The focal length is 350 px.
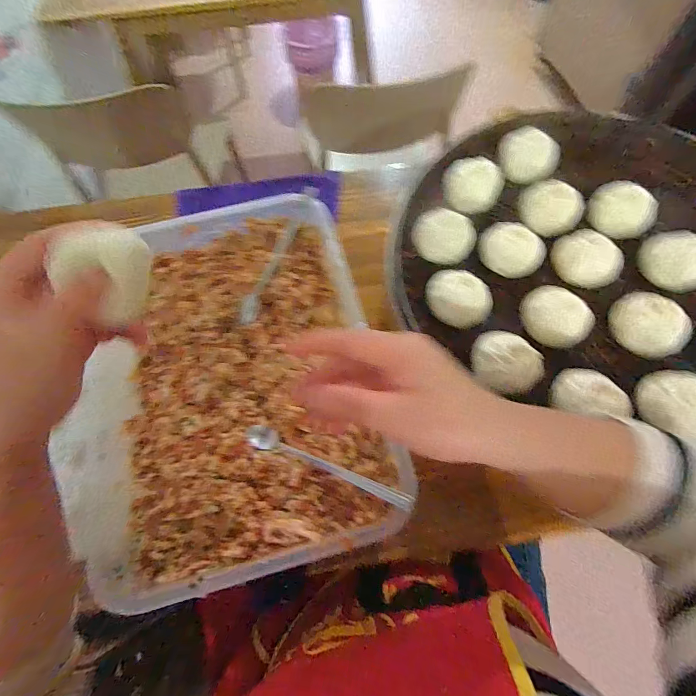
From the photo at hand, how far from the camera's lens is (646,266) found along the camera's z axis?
0.439 m

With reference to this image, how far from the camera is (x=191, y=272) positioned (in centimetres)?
42.8

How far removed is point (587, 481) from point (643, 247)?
1.250ft

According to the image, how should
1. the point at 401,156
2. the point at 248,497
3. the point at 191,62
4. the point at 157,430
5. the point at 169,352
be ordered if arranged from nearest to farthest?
the point at 248,497
the point at 157,430
the point at 169,352
the point at 401,156
the point at 191,62

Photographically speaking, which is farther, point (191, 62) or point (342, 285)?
point (191, 62)

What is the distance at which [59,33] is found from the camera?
1.165m

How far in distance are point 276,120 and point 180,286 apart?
2.134 m

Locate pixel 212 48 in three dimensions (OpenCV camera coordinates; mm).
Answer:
(-672, -1476, 1753)

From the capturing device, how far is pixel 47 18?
111.6cm

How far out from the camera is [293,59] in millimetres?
1934

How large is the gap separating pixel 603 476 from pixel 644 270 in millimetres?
358

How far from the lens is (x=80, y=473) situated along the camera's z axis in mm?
317

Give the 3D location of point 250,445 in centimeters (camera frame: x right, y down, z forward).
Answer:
(-9.9, 9.9, 35.7)

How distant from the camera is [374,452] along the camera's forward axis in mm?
331

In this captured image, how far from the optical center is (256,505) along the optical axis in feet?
1.076

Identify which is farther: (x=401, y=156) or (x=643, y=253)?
(x=401, y=156)

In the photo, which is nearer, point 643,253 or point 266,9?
point 643,253

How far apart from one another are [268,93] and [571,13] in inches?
64.68

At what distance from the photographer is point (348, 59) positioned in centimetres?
184.8

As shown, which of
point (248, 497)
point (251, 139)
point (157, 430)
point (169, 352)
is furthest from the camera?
point (251, 139)

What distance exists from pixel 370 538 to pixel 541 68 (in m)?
2.803

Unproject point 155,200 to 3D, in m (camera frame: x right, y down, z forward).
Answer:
(-0.419, -0.318, 0.772)

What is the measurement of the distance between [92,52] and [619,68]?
235.7 centimetres
